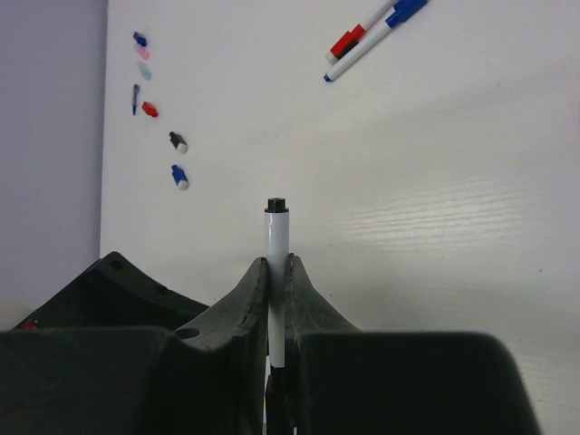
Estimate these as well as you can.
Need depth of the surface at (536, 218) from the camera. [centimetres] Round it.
23 cm
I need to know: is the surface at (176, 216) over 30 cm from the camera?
yes
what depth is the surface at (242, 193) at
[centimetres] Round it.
41 cm
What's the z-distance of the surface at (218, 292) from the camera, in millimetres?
426 mm
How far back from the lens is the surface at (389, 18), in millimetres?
295 mm
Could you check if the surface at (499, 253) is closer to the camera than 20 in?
yes
